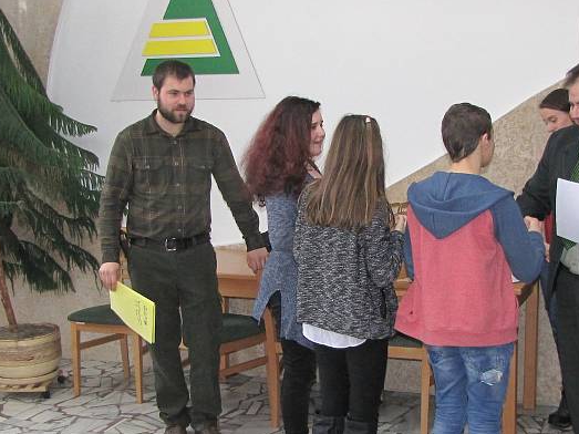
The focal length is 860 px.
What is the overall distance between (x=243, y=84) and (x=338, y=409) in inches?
91.5

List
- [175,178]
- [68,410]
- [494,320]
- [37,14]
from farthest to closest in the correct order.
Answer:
[37,14], [68,410], [175,178], [494,320]

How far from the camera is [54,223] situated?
4772mm

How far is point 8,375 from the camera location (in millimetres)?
4421

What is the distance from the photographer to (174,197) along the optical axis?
351 centimetres

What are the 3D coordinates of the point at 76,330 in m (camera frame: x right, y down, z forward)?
(-1.08, 0.58, 4.38)

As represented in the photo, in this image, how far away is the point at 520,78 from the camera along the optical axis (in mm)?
4056

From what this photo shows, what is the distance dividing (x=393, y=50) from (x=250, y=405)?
6.24 ft

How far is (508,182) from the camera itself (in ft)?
13.6

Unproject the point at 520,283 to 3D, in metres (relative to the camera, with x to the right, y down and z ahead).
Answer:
(0.96, 0.28, 3.54)

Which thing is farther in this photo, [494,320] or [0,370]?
[0,370]

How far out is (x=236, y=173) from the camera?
3679 mm

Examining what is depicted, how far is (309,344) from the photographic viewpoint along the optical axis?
2905 mm

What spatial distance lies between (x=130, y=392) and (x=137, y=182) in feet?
4.79

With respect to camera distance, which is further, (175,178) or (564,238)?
(175,178)

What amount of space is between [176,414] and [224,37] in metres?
2.06

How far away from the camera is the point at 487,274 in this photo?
2495mm

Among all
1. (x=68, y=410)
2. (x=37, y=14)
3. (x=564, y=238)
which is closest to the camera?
(x=564, y=238)

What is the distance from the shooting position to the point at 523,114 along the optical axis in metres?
4.06

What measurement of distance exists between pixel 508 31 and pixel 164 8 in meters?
1.88

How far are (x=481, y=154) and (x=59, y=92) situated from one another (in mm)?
3252

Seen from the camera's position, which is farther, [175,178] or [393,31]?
[393,31]

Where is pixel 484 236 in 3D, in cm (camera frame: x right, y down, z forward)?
(56, 6, 247)
